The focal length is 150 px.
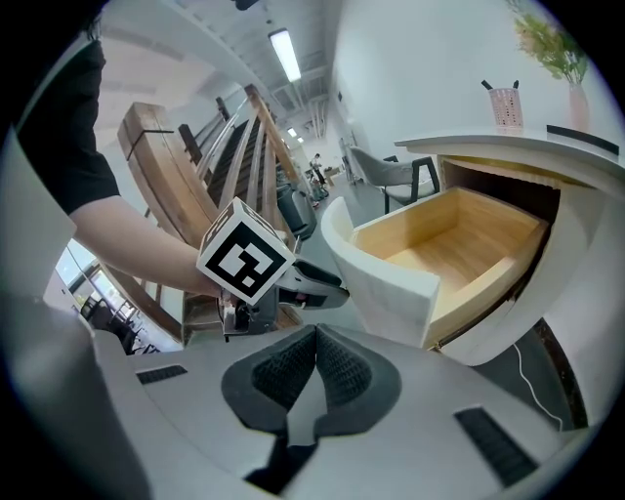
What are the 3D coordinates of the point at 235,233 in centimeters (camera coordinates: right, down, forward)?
(-6.4, -1.2, 11.0)

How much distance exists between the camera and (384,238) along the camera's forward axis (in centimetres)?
29.1

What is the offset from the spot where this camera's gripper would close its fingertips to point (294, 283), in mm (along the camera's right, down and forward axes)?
(-17, -15, 53)

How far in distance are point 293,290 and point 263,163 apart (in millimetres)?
1931

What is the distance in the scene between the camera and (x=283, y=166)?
2.097 metres

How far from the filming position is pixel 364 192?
259.3cm

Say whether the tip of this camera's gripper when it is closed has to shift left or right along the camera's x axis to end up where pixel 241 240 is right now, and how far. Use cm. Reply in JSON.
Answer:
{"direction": "left", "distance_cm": 5.4}

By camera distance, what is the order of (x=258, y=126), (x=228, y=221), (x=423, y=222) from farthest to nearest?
(x=258, y=126)
(x=423, y=222)
(x=228, y=221)

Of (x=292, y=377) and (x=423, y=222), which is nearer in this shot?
(x=292, y=377)

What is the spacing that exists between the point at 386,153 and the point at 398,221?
6.020ft

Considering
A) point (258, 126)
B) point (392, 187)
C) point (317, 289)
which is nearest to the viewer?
point (317, 289)

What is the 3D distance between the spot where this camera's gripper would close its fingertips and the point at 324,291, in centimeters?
8.0

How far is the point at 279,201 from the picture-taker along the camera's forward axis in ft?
5.302

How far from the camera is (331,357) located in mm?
80

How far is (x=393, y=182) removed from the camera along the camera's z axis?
725mm

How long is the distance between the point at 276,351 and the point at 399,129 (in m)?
1.672

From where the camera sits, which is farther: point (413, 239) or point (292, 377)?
point (413, 239)

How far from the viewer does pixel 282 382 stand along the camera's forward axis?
65 mm

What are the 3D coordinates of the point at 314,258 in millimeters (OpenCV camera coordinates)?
(-10, 93, 1500)

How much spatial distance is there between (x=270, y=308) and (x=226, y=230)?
0.089 meters

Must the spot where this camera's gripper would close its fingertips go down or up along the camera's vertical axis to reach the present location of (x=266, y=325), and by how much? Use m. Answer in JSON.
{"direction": "down", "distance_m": 0.035}

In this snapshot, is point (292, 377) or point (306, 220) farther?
point (306, 220)

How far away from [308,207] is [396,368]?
81.32 inches

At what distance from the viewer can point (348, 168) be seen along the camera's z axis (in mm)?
3397

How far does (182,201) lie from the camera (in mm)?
375

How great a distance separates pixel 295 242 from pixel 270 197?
0.584 metres

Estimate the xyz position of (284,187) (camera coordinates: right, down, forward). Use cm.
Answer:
(-37.3, -73.4, 166.4)
